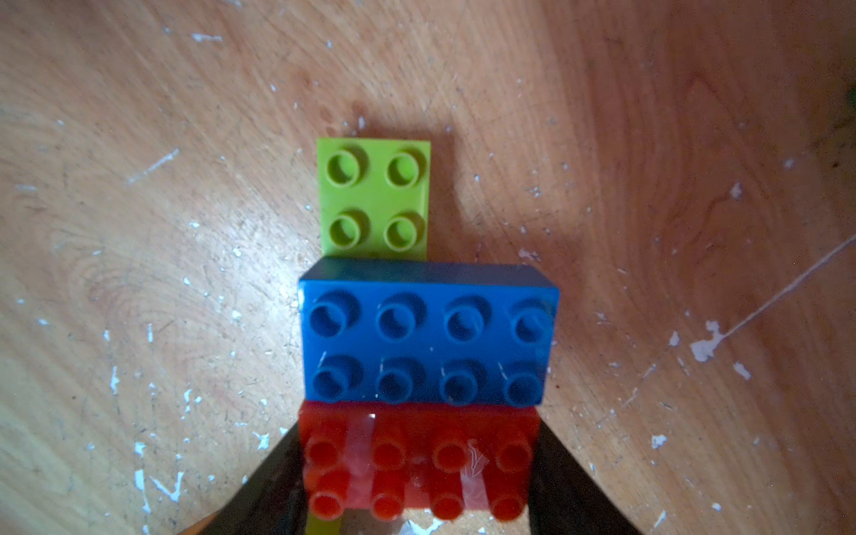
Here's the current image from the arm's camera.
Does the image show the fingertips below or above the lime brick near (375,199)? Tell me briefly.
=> The fingertips appear below the lime brick near (375,199) in the image.
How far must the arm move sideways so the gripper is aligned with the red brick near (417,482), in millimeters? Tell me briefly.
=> It comes to 1 mm left.
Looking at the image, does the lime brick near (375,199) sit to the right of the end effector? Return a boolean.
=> false
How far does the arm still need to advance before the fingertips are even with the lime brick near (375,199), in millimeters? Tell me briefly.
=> Around 19 mm forward.
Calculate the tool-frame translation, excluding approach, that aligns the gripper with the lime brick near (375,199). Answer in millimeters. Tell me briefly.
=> Move 13 mm left and 65 mm up.
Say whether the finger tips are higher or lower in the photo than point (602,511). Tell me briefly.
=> The finger tips are higher in the photo.
